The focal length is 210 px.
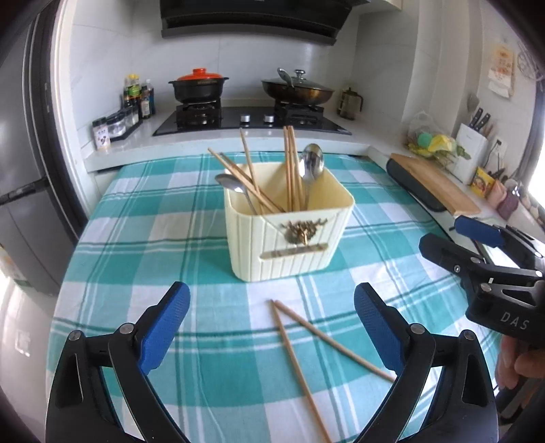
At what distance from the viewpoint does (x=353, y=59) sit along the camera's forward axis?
2.971 feet

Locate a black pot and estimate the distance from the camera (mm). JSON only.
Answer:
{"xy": [199, 87], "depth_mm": 638}

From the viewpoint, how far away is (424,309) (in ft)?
0.888

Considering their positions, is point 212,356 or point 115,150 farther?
point 115,150

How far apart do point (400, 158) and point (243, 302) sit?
660 mm

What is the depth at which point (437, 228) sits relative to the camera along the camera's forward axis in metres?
0.444

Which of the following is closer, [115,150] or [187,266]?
[187,266]

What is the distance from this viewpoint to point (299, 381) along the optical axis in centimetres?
19.8

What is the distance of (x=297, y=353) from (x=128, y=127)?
923 millimetres

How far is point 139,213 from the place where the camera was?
39.0 cm

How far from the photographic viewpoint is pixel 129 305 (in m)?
0.242

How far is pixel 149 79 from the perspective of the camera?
2.453 feet

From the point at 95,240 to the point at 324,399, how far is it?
1.561 ft

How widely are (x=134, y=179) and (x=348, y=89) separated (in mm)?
1140

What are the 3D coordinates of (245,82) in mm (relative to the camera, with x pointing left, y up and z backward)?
(133, 769, -942)

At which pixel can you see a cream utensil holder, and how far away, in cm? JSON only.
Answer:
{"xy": [288, 235], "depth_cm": 24.9}

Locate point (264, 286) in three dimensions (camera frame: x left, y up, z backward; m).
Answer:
(0.009, -0.088, -0.300)

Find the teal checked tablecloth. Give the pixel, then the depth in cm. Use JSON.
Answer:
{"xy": [170, 239], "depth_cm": 34.8}

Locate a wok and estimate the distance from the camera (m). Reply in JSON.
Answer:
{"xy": [298, 90], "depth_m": 0.680}

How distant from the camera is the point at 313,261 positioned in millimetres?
304

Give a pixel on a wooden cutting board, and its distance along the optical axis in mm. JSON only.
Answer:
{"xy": [433, 184], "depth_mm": 468}

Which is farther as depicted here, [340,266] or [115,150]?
[115,150]
